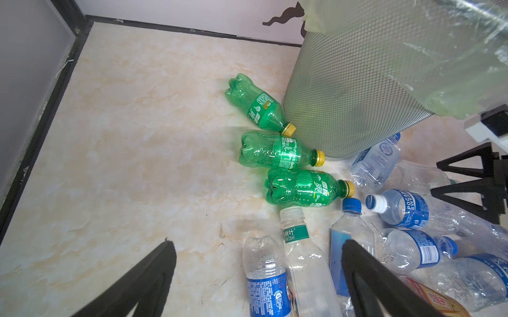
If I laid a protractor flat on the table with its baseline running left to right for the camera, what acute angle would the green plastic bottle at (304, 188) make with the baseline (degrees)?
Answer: 0 degrees
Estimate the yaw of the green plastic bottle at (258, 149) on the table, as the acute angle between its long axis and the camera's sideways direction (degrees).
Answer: 4 degrees
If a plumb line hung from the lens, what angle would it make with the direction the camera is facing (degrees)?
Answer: 25 degrees
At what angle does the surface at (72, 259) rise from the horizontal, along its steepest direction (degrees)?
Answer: 0 degrees
